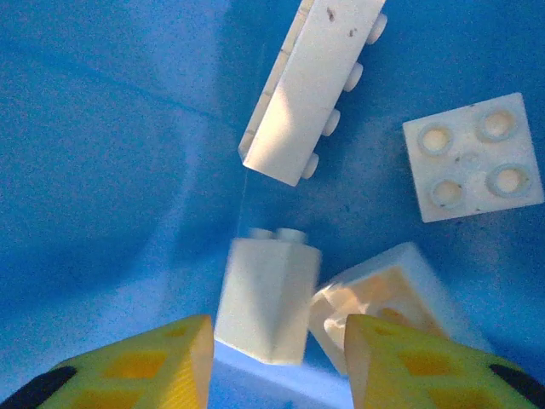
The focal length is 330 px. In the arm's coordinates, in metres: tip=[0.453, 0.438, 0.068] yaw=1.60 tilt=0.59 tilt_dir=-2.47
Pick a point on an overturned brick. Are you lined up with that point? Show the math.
Overturned brick: at (383, 299)
Where the gripper would land: (294, 317)
Error right in the image ~ 0.027 m
Error up in the image ~ 0.008 m
Image right, in the arm's axes = (cos(yaw), sin(yaw)) = (cos(1.60), sin(1.60)) = (-0.029, 1.000)
Image up, in the arm's axes = (-sin(yaw), cos(yaw)) = (-1.000, -0.029)
Move = error right * image right + error up * image up = 0.027 * (-0.029, 1.000) + 0.008 * (-1.000, -0.029) = (-0.009, 0.027) m
Target = tip + move = (0.453, 0.438) + (-0.009, 0.027) = (0.444, 0.465) m
Length of the move = sqrt((-0.009)**2 + 0.027**2) = 0.028 m
Lined up (within 0.02 m)? 0.028 >= 0.02, so no
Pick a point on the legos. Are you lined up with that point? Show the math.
Legos: at (310, 89)
Where the gripper would land: (294, 317)
Error right in the image ~ 0.006 m
Error up in the image ~ 0.071 m
Image right, in the arm's axes = (cos(yaw), sin(yaw)) = (cos(1.60), sin(1.60)) = (-0.029, 1.000)
Image up, in the arm's axes = (-sin(yaw), cos(yaw)) = (-1.000, -0.029)
Move = error right * image right + error up * image up = 0.006 * (-0.029, 1.000) + 0.071 * (-1.000, -0.029) = (-0.071, 0.004) m
Target = tip + move = (0.453, 0.438) + (-0.071, 0.004) = (0.382, 0.442) m
Length of the move = sqrt((-0.071)**2 + 0.004**2) = 0.071 m
Lined up (within 0.02 m)? 0.071 >= 0.02, so no
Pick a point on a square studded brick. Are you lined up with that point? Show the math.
Square studded brick: at (473, 158)
Where the gripper would land: (294, 317)
Error right in the image ~ 0.051 m
Error up in the image ~ 0.049 m
Image right, in the arm's axes = (cos(yaw), sin(yaw)) = (cos(1.60), sin(1.60)) = (-0.029, 1.000)
Image up, in the arm's axes = (-sin(yaw), cos(yaw)) = (-1.000, -0.029)
Move = error right * image right + error up * image up = 0.051 * (-0.029, 1.000) + 0.049 * (-1.000, -0.029) = (-0.050, 0.050) m
Target = tip + move = (0.453, 0.438) + (-0.050, 0.050) = (0.403, 0.488) m
Length of the move = sqrt((-0.050)**2 + 0.050**2) = 0.071 m
Lined up (within 0.02 m)? 0.071 >= 0.02, so no
